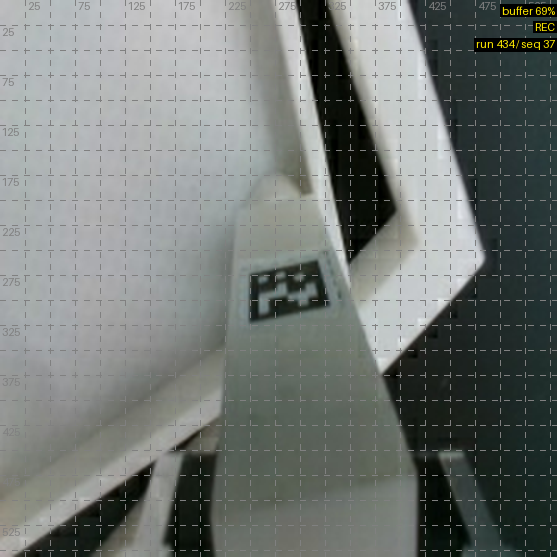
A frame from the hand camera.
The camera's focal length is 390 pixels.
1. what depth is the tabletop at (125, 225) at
17.8 cm.
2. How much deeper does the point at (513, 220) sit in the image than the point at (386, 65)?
4.3 cm.
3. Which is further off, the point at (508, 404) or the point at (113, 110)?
The point at (508, 404).
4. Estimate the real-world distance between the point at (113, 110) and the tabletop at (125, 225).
2.8 cm.
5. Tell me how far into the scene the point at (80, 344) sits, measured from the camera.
18.8 cm.
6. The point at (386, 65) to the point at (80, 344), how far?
15.4 cm.
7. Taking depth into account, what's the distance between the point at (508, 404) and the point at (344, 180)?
11.3 cm.
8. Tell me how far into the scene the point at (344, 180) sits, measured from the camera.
17.9 cm.
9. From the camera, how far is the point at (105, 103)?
16.7 cm.
